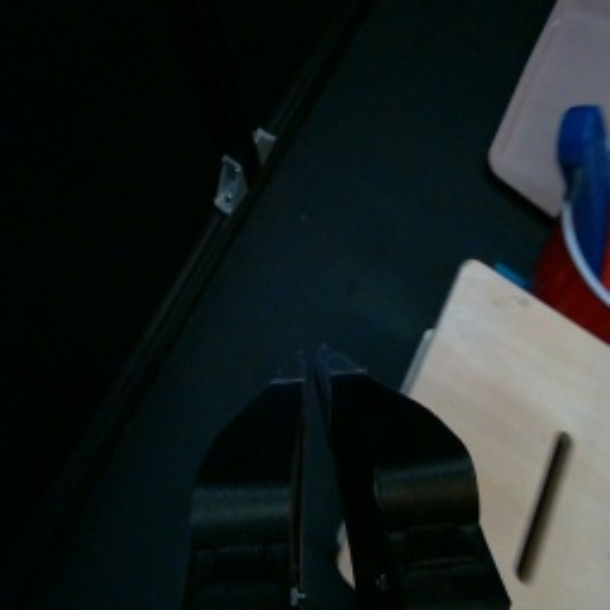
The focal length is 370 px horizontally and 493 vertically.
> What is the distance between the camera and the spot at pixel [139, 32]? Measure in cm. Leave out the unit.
23.6
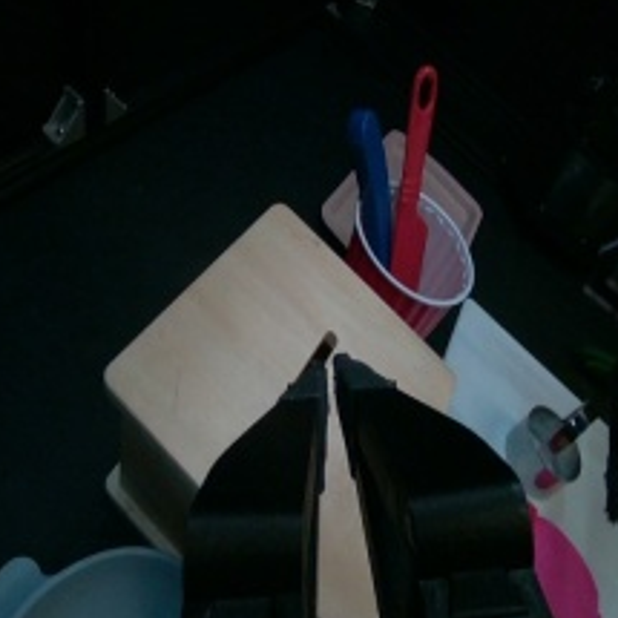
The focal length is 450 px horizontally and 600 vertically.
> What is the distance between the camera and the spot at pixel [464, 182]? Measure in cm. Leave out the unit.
60.0
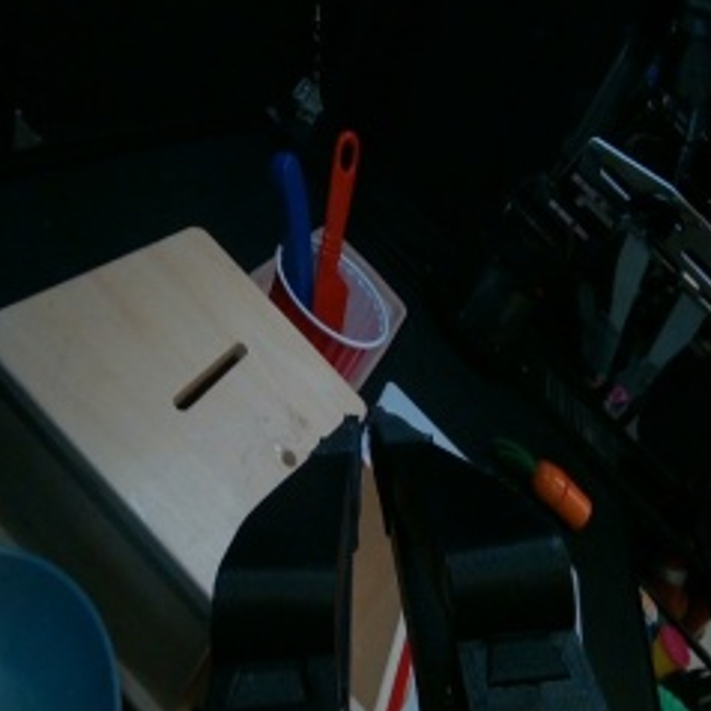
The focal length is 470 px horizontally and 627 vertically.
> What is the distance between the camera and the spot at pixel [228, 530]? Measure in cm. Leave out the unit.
19.7
